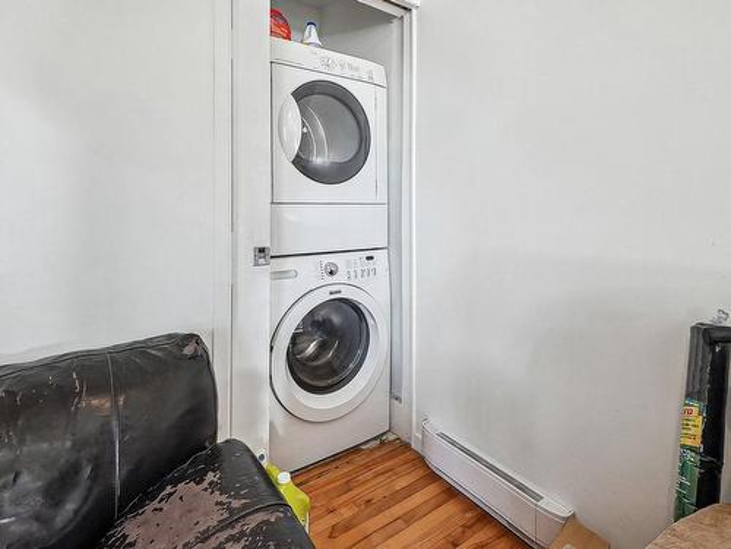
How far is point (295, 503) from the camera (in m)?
1.315
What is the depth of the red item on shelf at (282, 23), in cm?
169.4
